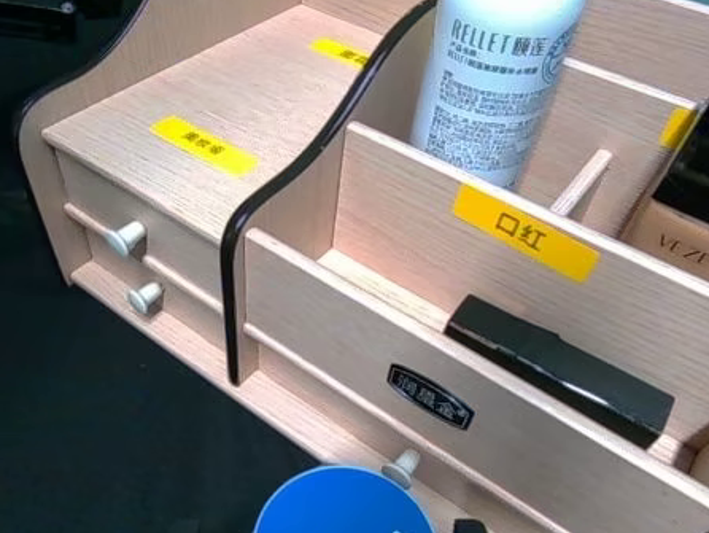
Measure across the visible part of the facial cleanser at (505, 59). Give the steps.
Physical size ≈ 4.3 cm
Edge pixels: (433, 33), (558, 78)
Size in pixels = sqrt((558 - 433)^2 + (78 - 33)^2) = 133 px
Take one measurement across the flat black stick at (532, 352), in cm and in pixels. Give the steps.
Physical size ≈ 7.5 cm
Edge pixels: (456, 310), (665, 426)
Size in pixels = sqrt((665 - 456)^2 + (426 - 310)^2) = 239 px
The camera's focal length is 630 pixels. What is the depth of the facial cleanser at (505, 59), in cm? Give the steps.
Depth = focal length * physical size / size in pixels = 630 * 4.3 / 133 = 20.4 cm
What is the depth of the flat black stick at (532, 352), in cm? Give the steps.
Depth = focal length * physical size / size in pixels = 630 * 7.5 / 239 = 19.8 cm
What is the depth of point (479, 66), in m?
0.191
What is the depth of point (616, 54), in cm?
25.8
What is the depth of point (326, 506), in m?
0.186
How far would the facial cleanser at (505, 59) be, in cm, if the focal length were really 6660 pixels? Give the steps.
Depth = focal length * physical size / size in pixels = 6660 * 4.3 / 133 = 215.3 cm
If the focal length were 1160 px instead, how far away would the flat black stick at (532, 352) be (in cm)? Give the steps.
Depth = focal length * physical size / size in pixels = 1160 * 7.5 / 239 = 36.4 cm
